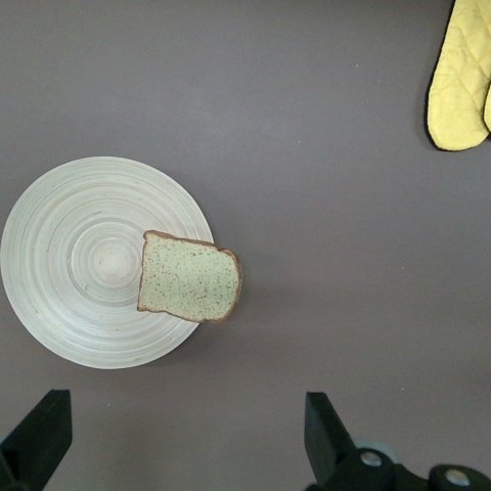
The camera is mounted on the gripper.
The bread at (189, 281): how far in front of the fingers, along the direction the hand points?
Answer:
around 37.5 cm
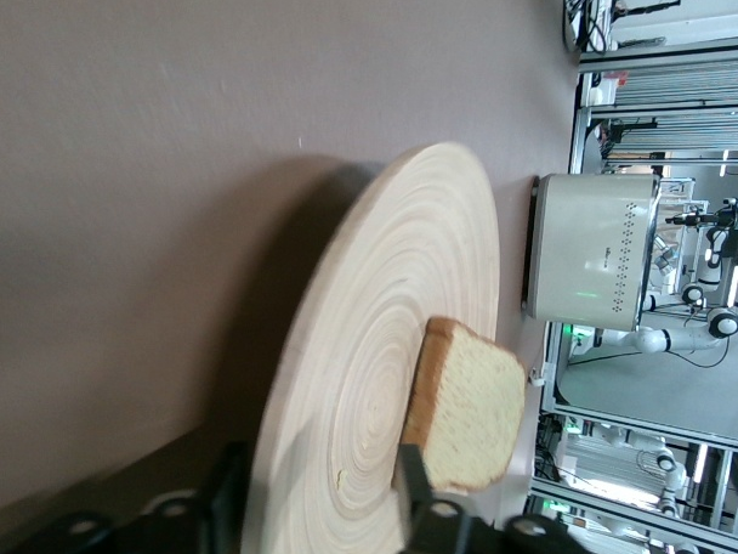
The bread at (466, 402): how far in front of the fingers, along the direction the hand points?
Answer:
around 15.1 cm
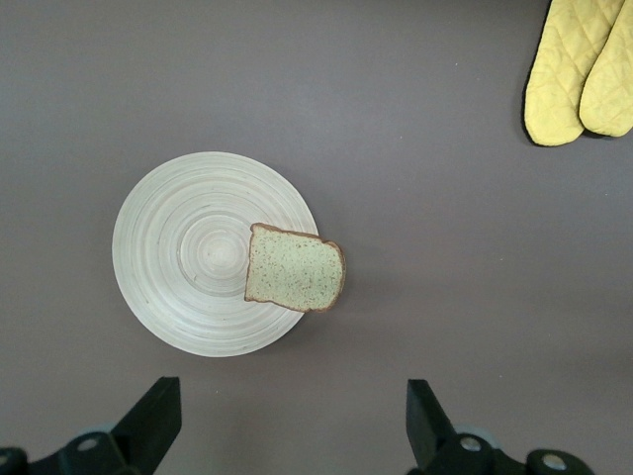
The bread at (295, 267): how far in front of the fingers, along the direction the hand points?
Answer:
around 37.6 cm
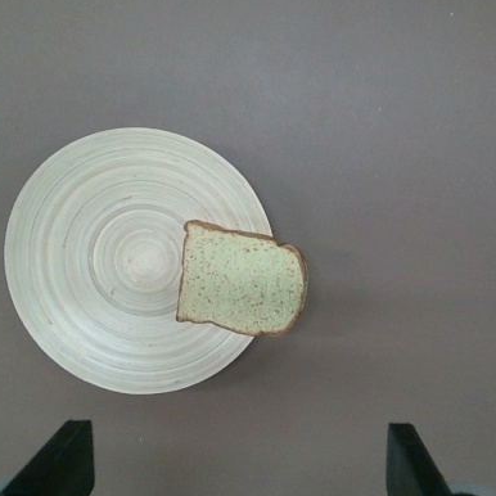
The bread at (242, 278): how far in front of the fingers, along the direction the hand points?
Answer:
around 37.7 cm
